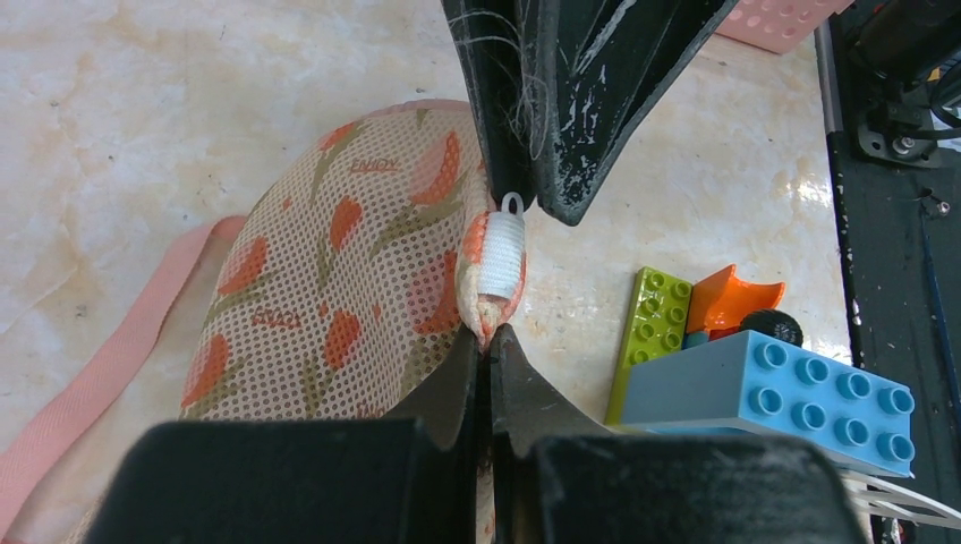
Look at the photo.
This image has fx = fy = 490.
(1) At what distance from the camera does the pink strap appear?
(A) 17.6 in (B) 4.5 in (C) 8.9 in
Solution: C
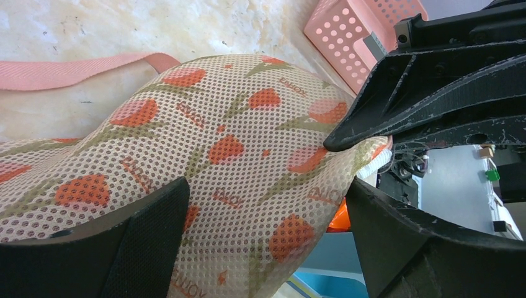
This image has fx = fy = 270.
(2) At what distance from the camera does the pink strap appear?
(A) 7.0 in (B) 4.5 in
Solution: A
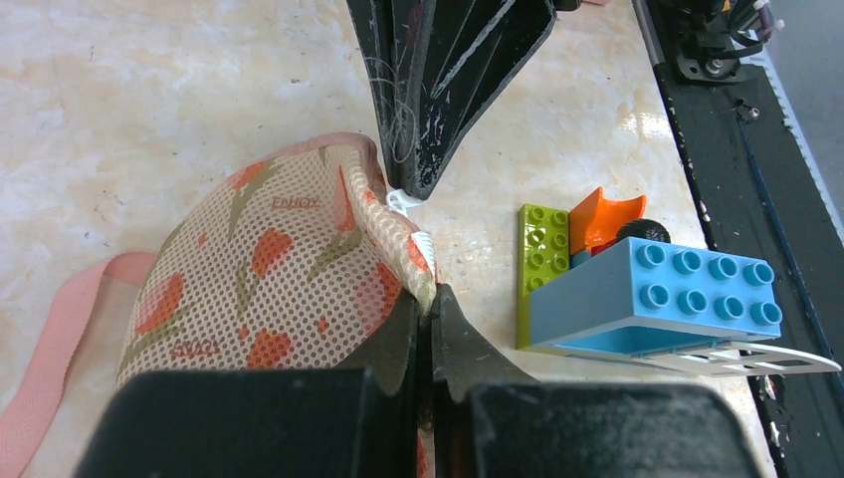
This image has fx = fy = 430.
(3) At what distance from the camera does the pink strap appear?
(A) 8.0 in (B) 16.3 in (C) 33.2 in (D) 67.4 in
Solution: A
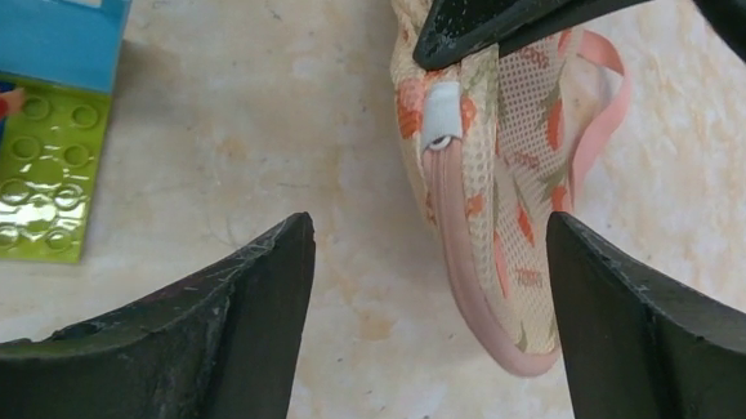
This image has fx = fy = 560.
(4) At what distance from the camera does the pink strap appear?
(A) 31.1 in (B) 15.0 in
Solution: B
